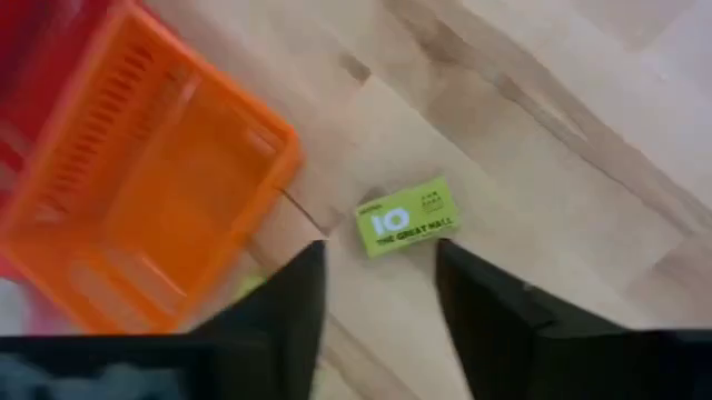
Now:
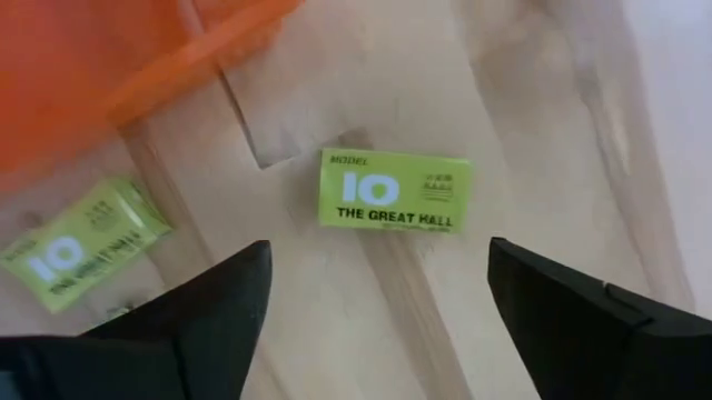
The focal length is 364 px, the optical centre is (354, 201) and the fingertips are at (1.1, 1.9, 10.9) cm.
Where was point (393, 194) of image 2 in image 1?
[406, 217]
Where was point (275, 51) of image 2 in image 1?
[306, 165]
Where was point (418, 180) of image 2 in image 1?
[417, 202]
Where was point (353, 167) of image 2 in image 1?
[374, 212]
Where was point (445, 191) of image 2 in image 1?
[437, 202]
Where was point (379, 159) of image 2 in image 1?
[388, 200]
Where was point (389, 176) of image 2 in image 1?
[399, 207]
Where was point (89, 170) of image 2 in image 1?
[237, 276]
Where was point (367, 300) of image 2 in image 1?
[428, 296]
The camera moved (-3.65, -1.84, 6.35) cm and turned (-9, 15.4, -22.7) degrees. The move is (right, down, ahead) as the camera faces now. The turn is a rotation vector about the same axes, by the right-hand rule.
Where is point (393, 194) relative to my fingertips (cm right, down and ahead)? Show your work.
Same point in image 1: (406, 217)
Lens distortion: small
Corrected for the turn = (406, 217) rotated by (9, -15.4, 22.7) degrees = (311, 160)
Shift in x = 311 - 393 = -82 px
Pixels from centre = 311 - 354 = -43 px
Depth = (focal length * move right - pixels from centre * move ahead) / shift = (364 * (-3.65) - (-43) * 6.35) / (-82) = (-1328.6 - (-273.05)) / (-82) = -1055.55 / (-82) = 12.9 cm
Right of the camera = (x - centre x) * depth / focal length = (393 - 354) * 12.9 / 364 = 1.4 cm
Down from the camera = (y - centre y) * depth / focal length = (194 - 201) * 12.9 / 364 = -0.2 cm
Offset = (right, down, depth) - fingertips = (1.4, -0.2, 12.9) - (1.1, 1.9, 10.9) = (0.3, -2.1, 2.0) cm
Between the fingers? no
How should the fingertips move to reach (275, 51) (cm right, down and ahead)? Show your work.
Same point in image 1: (306, 165)
Lens distortion: small
Corrected for the turn = (306, 165) rotated by (9, -15.4, 22.7) degrees = (231, 64)
Shift in x = 231 - 275 = -44 px
Pixels from centre = 231 - 354 = -123 px
Depth = (focal length * move right - pixels from centre * move ahead) / shift = (364 * (-3.65) - (-123) * 6.35) / (-44) = (-1328.6 - (-781.05)) / (-44) = -547.55 / (-44) = 12.4 cm
Right of the camera = (x - centre x) * depth / focal length = (275 - 354) * 12.4 / 364 = -2.7 cm
Down from the camera = (y - centre y) * depth / focal length = (51 - 201) * 12.4 / 364 = -5.1 cm
Offset = (right, down, depth) - fingertips = (-2.7, -5.1, 12.4) - (1.1, 1.9, 10.9) = (-3.8, -7.0, 1.5) cm
Between the fingers? no
